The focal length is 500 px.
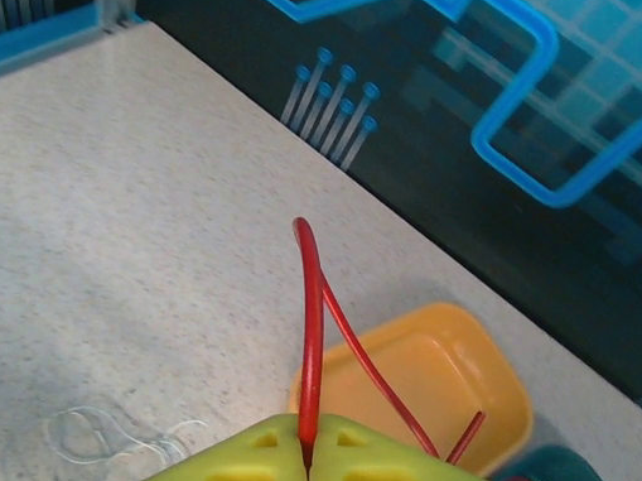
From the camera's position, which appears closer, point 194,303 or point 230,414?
point 230,414

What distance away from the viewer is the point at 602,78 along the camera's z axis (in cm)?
47.7

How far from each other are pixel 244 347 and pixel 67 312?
0.173 meters

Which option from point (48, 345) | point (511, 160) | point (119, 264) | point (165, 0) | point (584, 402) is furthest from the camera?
point (165, 0)

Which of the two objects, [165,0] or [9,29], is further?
[165,0]

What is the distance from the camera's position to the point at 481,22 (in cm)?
50.5

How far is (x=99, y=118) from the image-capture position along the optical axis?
0.599 m

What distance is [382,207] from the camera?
26.91 inches

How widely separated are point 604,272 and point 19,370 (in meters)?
0.617

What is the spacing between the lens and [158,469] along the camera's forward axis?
1.340 feet

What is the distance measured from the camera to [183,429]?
0.433 metres

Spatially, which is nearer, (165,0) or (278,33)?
(278,33)

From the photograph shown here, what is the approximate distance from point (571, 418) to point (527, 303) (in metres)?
0.148

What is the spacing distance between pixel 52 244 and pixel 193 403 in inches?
8.52

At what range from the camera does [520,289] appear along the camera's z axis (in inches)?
25.68

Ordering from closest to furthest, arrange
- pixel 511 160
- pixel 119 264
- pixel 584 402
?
pixel 119 264, pixel 511 160, pixel 584 402

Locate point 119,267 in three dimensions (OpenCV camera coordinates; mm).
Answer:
(-208, 27, 500)

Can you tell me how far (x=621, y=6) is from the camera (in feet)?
1.448

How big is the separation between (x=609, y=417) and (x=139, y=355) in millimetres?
565

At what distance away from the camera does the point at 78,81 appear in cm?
62.2

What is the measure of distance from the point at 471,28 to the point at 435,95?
80 mm

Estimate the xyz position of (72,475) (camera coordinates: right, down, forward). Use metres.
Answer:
(-0.202, 0.191, 0.383)

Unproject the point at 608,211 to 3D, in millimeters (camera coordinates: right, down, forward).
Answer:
(308, -31, 539)
